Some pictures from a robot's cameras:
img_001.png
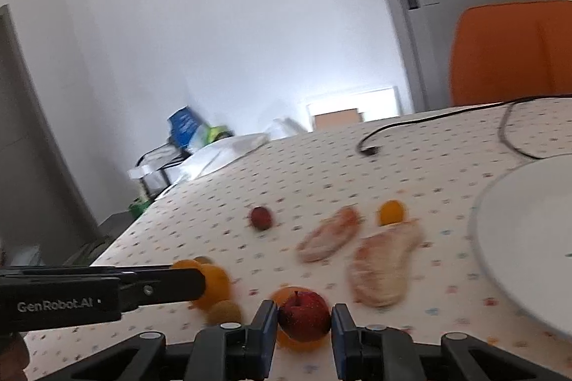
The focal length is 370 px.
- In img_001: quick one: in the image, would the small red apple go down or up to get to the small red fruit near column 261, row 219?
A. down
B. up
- B.
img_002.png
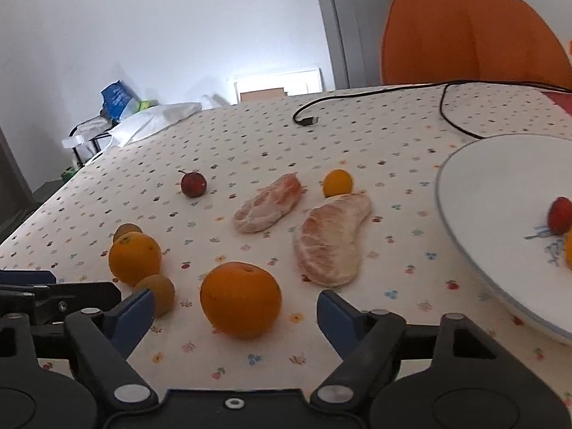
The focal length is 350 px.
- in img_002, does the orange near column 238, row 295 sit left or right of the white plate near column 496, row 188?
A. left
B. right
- A.
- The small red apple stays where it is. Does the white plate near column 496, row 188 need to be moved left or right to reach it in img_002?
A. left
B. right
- A.
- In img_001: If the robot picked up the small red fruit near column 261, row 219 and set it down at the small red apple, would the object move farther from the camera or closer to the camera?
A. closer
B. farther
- A.
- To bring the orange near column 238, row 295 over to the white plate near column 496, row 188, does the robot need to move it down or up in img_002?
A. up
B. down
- A.
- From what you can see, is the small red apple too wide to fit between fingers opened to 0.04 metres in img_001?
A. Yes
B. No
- B.
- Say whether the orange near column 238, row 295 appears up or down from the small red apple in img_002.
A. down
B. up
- A.
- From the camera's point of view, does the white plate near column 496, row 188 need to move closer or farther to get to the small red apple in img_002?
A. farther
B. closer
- A.
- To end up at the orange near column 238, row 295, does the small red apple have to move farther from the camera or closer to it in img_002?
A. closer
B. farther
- A.
